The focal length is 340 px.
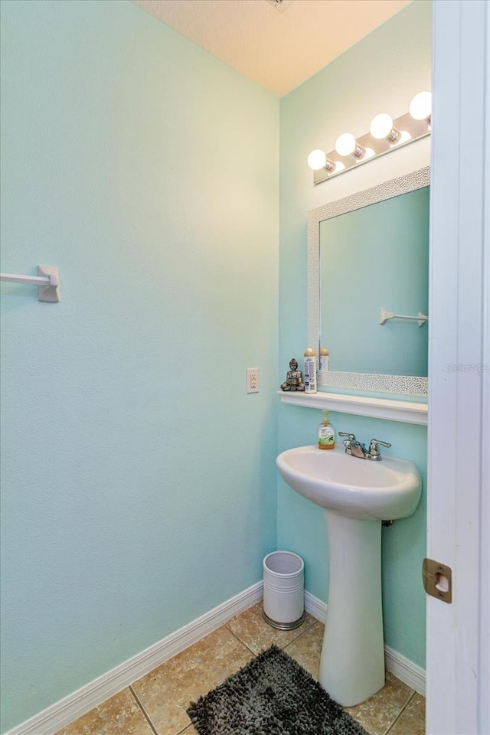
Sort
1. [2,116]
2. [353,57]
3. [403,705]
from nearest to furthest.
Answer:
[2,116], [403,705], [353,57]

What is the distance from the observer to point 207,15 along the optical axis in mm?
1311

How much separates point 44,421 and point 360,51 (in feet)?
6.20

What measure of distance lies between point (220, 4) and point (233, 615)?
2555mm

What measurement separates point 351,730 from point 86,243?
72.7 inches

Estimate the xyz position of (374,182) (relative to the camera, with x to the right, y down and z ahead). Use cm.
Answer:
(53, -76, 141)

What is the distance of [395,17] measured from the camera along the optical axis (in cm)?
131

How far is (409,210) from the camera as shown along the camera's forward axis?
1.31 metres

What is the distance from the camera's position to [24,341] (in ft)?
3.55

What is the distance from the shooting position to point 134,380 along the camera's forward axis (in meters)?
1.32

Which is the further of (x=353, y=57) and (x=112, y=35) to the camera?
(x=353, y=57)

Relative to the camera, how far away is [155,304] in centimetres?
136

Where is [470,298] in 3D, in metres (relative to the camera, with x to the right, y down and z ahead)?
(0.30, -0.09, 0.47)

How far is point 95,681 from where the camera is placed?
4.04ft

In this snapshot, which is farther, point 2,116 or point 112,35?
point 112,35

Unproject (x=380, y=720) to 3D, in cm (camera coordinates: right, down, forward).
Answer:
(46, 119, 117)

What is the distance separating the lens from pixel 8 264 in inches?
41.4

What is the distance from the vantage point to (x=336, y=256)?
1.56 m

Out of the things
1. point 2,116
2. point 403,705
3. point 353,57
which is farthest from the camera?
point 353,57

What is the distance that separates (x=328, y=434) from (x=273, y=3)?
1.66m

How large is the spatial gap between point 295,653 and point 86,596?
35.0 inches

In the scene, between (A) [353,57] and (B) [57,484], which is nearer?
(B) [57,484]

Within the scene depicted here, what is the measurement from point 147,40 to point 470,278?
1554 mm
